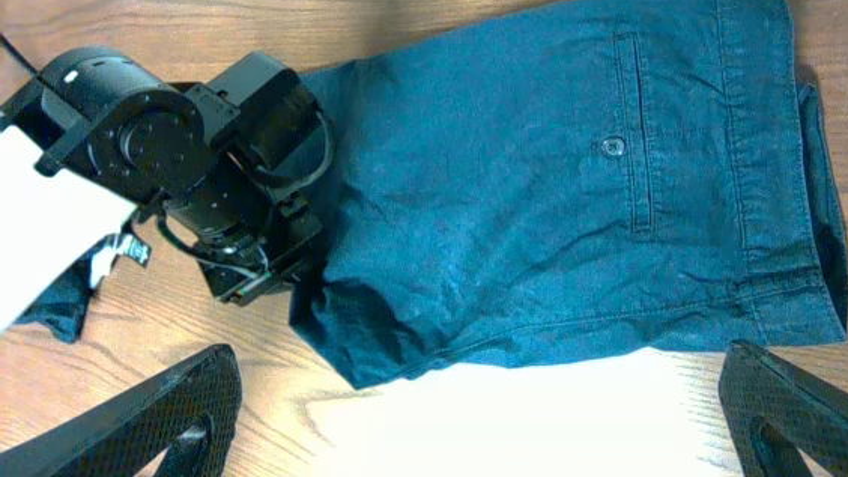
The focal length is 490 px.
range to the navy fabric at (x=576, y=200) from gripper tips ... 28.4 cm.
